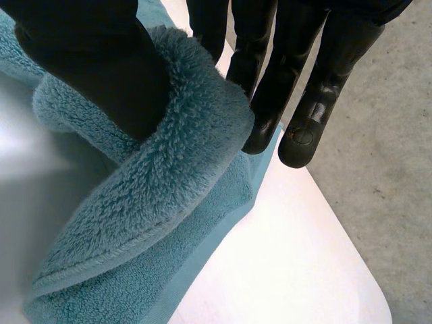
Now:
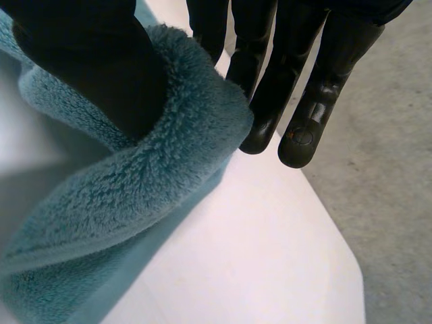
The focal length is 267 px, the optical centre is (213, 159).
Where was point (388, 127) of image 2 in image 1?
[417, 155]
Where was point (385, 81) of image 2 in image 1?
[413, 108]
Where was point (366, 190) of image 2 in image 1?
[394, 219]
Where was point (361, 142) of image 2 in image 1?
[388, 169]
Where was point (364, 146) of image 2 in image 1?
[390, 174]
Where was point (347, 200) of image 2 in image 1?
[372, 228]
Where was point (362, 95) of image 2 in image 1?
[388, 122]
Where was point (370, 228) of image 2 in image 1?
[398, 260]
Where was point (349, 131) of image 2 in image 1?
[375, 157]
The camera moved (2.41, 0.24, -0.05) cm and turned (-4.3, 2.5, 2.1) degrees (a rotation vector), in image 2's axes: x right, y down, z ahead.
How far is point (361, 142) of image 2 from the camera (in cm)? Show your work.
In image 1: (388, 169)
Lens distortion: small
With the camera's turn undone = (388, 169) rotated by (4.3, -2.5, -2.1) degrees = (372, 143)
Shift in x = 372 - 361 = 11 px
Pixels from centre = 372 - 213 = 159 px
Depth = (focal length * move right - pixels from centre * move ahead) / shift = (267 * 2.41 - 159 * (-0.05)) / 11 = (643.47 - (-7.95)) / 11 = 651.42 / 11 = 59.2 cm
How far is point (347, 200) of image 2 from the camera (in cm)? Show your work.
In image 1: (372, 228)
Lens distortion: small
With the camera's turn undone = (372, 228) rotated by (4.3, -2.5, -2.1) degrees = (356, 200)
Shift in x = 356 - 347 = 9 px, too small to triangulate
Depth by eye ~ 63.0 cm
